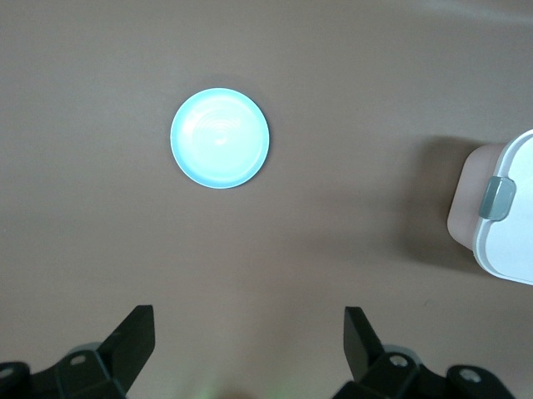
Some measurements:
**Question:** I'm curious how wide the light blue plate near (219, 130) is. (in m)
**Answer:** It's about 0.184 m across.

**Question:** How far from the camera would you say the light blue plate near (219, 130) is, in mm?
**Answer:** That's 608 mm.

